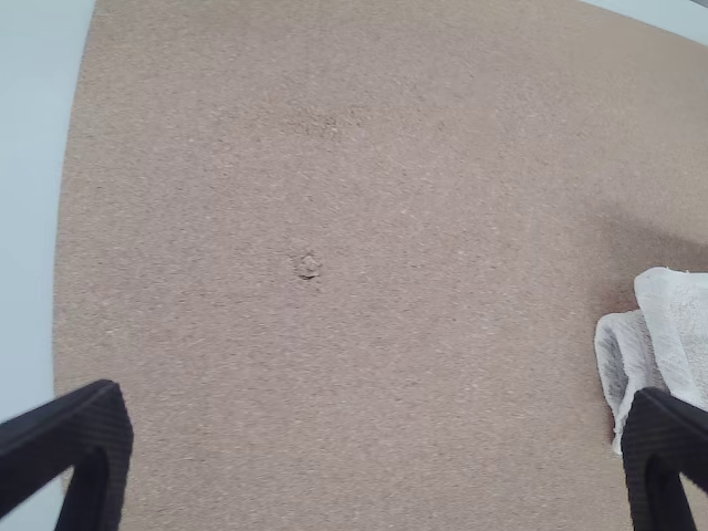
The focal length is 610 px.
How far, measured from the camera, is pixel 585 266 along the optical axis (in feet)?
1.028

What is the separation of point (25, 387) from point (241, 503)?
11.3 centimetres

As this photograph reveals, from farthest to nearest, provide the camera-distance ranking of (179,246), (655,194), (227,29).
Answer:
(655,194) > (227,29) > (179,246)

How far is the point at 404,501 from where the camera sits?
0.264 m

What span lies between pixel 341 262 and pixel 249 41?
126 millimetres

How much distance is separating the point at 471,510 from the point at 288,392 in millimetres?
105

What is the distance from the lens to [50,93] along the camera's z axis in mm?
256

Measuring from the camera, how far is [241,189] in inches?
10.73

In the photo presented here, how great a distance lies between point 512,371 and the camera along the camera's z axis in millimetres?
290

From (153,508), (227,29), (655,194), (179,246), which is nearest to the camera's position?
(153,508)

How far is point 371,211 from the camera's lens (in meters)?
0.287

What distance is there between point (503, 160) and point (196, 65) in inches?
6.60

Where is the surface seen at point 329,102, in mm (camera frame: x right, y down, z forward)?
(-26, -87, 293)

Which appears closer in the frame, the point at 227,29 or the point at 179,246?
the point at 179,246

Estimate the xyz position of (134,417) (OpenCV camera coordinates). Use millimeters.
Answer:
(-107, 61, 239)

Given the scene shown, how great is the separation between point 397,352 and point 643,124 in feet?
0.724

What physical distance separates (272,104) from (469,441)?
18.8 centimetres

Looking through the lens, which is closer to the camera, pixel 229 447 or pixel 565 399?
pixel 229 447

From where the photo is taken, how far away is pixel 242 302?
26.3 cm

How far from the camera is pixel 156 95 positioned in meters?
0.270

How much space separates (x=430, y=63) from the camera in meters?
0.314

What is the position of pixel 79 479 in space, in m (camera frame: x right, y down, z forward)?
(-0.049, 0.033, 0.083)

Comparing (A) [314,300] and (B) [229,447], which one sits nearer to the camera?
(B) [229,447]
